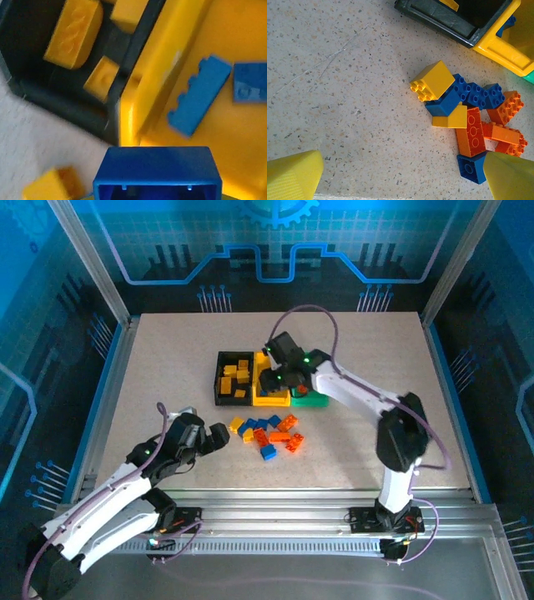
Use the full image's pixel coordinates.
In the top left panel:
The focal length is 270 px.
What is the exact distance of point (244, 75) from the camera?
0.198 meters

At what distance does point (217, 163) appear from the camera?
216 mm

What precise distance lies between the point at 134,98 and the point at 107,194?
10.1 cm

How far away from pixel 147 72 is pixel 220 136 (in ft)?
0.316

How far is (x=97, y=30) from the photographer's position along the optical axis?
0.850 ft

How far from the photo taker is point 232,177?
0.183 m

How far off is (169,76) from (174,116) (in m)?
0.031

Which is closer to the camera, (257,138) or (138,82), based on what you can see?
(138,82)

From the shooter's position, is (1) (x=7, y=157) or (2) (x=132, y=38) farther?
(1) (x=7, y=157)

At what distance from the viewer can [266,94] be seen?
0.635 ft

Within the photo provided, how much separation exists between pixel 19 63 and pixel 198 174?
0.211 metres

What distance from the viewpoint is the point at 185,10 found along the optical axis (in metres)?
0.177

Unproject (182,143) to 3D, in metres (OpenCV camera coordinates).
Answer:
(0.042, 0.037, 0.226)

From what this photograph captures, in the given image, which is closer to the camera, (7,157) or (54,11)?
(54,11)

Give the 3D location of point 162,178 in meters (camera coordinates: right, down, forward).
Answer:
(0.007, 0.019, 0.064)

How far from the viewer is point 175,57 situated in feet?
0.650

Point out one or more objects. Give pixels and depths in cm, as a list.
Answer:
- black bin (66,110): 22.5 cm
- yellow bin (263,31): 21.8 cm

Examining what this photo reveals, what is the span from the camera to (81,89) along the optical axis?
264mm
